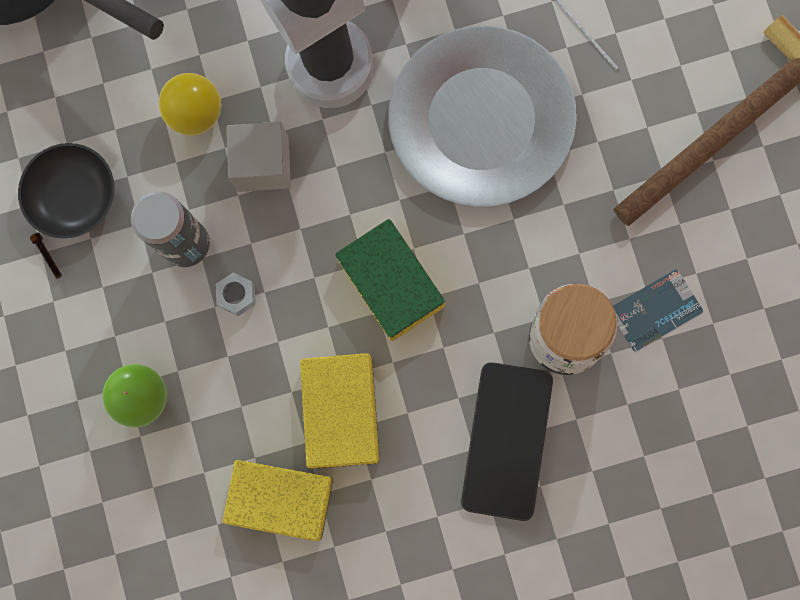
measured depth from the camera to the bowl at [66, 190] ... 4.4 feet
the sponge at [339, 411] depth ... 4.1 feet
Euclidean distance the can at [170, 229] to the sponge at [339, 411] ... 0.8 feet
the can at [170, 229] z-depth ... 3.9 feet
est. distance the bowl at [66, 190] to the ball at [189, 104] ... 0.6 feet
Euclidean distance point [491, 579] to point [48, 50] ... 2.5 feet
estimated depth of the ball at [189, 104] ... 4.2 feet
